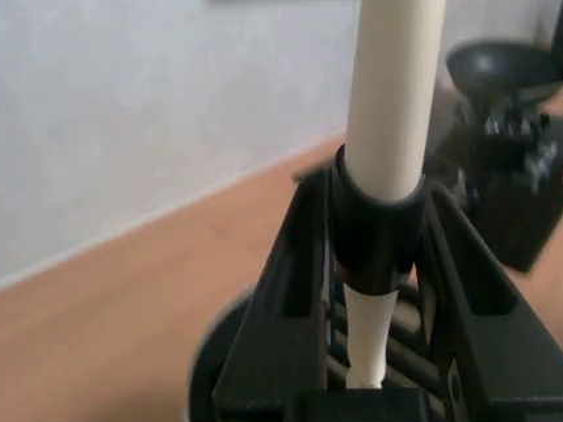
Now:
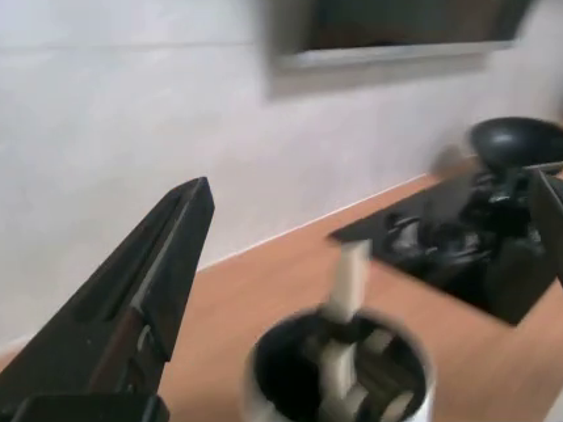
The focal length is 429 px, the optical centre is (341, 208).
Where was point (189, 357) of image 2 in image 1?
[119, 346]
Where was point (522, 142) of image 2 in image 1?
[505, 67]
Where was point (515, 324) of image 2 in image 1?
[525, 271]
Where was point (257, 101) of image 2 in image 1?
[192, 5]
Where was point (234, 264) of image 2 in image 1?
[177, 218]
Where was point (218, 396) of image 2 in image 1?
[162, 399]
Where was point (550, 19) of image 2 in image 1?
out of view
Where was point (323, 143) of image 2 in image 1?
[280, 67]
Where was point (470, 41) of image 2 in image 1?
out of view
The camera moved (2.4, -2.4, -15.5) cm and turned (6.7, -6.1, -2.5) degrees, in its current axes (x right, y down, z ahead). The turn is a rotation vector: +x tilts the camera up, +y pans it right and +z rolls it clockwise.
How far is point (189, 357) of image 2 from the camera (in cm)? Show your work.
Same point in image 1: (119, 346)
Lens distortion: small
Corrected for the turn = (119, 346) rotated by (-6.7, 6.1, 2.5) degrees = (159, 386)
Shift in x = 159 − 189 = -30 px
Pixels from centre = 159 − 341 = -182 px
Depth = (focal length × move right − pixels from centre × move ahead) ÷ shift = (429 × 2.4 − (-182) × (-15.5)) ÷ (-30) = (1029.6 − 2821) ÷ (-30) = -1791.4 ÷ (-30) = 59.7 cm
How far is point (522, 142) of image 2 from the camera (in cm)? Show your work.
Same point in image 1: (505, 67)
Lens distortion: small
Corrected for the turn = (505, 67) rotated by (-6.7, 6.1, 2.5) degrees = (559, 124)
Shift in x = 559 − 522 = 37 px
Pixels from centre = 559 − 341 = 218 px
Depth = (focal length × move right − pixels from centre × move ahead) ÷ shift = (429 × 2.4 − 218 × (-15.5)) ÷ 37 = (1029.6 − (-3379)) ÷ 37 = 4408.6 ÷ 37 = 119.2 cm
